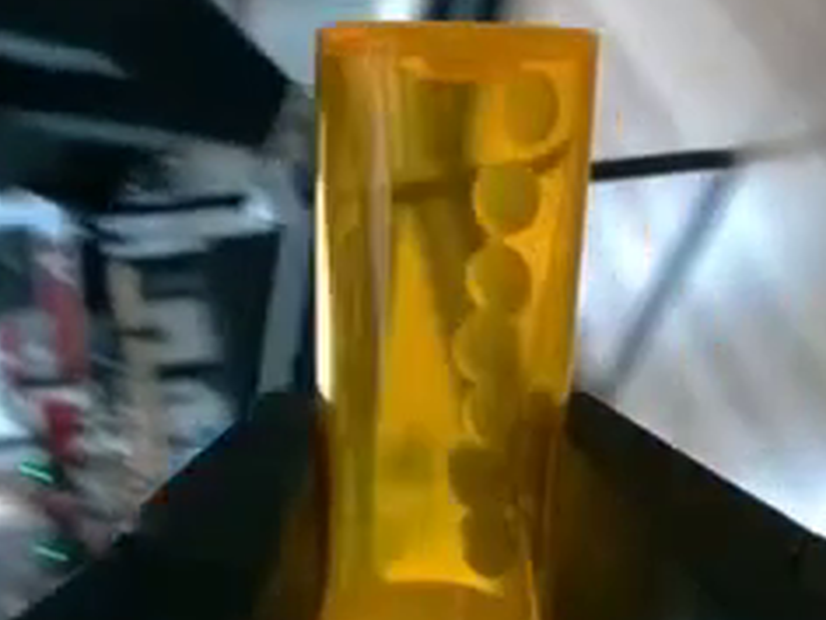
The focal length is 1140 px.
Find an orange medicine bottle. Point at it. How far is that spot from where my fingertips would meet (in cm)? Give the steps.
Where the fingertips would meet: pixel (448, 446), depth ≈ 11.0 cm
Orange medicine bottle: pixel (439, 341), depth ≈ 9.5 cm
Forward = object depth - fingertip depth = 9.5 - 11.0 = -1.5 cm
Right of the fingertips ≈ -0.2 cm
Down from the fingertips ≈ -1.1 cm
Distance = √(forward² + right² + down²) = √((-1.5)² + (-0.2)² + (-1.1)²) = 1.9 cm
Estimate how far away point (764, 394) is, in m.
0.447
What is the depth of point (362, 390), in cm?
9.6
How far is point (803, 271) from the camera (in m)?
0.414
